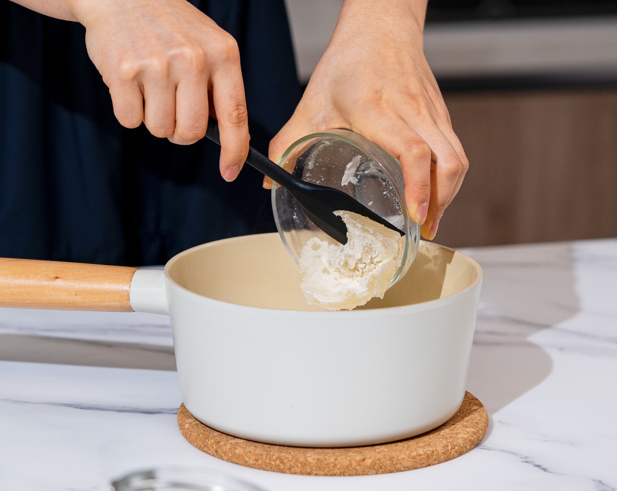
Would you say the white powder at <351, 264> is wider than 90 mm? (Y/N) N.
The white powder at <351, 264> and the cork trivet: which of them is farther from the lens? white powder
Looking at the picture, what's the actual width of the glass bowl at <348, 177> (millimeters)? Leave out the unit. 95
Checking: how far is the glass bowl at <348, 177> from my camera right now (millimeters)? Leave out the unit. 694
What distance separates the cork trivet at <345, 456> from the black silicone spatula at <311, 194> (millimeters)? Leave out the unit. 170
